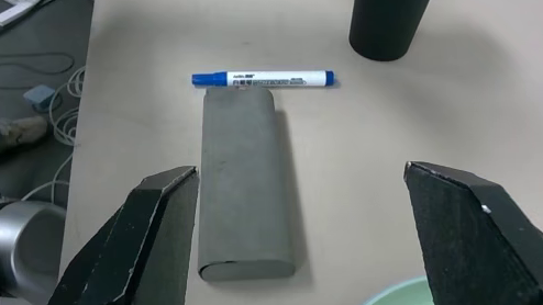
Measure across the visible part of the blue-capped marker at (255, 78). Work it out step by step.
Actual size ~ 12.4 cm
Edge pixels: (191, 78), (334, 78)
Size in the image = 334 - 191 = 143 px
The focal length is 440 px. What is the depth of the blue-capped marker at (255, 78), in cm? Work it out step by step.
Distance from the camera = focal length * actual size / size in the image = 440 * 12.4 / 143 = 38.2 cm
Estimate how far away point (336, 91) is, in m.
0.381
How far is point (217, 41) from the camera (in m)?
0.421
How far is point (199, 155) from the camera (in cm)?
32.9
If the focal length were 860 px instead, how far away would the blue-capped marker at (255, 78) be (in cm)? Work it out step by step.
Distance from the camera = focal length * actual size / size in the image = 860 * 12.4 / 143 = 74.6 cm
